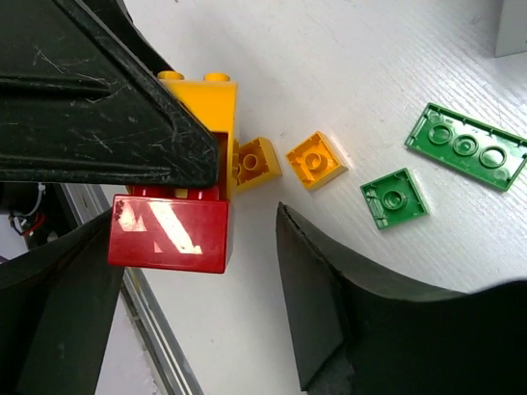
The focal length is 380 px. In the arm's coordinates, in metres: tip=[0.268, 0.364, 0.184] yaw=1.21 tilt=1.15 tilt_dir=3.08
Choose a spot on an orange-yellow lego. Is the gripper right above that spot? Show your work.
Orange-yellow lego: at (316, 163)
Spot straight below the gripper: (332, 225)
Gap right in the image ≈ -0.006 m
Gap up in the image ≈ 0.046 m
Image right, in the arm's axes = (cos(yaw), sin(yaw)) = (cos(1.21), sin(1.21)) = (0.353, 0.936)
Image up, in the arm's axes = (-sin(yaw), cos(yaw)) = (-0.936, 0.353)
Move = gap right · image right + gap up · image up = -0.006 · (0.353, 0.936) + 0.046 · (-0.936, 0.353) = (-0.045, 0.011) m
New position = tip + move = (0.268, 0.364) + (-0.045, 0.011) = (0.223, 0.375) m
Distance to move = √((-0.045)² + 0.011²) = 0.046 m
Lined up (within 0.02 m)? 0.046 ≥ 0.02, so no
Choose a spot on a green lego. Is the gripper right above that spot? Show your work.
Green lego: at (491, 155)
Spot straight below the gripper: (332, 225)
Gap right in the image ≈ 0.104 m
Gap up in the image ≈ 0.040 m
Image right, in the arm's axes = (cos(yaw), sin(yaw)) = (cos(1.21), sin(1.21)) = (0.353, 0.936)
Image up, in the arm's axes = (-sin(yaw), cos(yaw)) = (-0.936, 0.353)
Move = gap right · image right + gap up · image up = 0.104 · (0.353, 0.936) + 0.040 · (-0.936, 0.353) = (-0.001, 0.111) m
New position = tip + move = (0.268, 0.364) + (-0.001, 0.111) = (0.267, 0.475) m
Distance to move = √((-0.001)² + 0.111²) = 0.111 m
Lined up (within 0.02 m)? 0.111 ≥ 0.02, so no
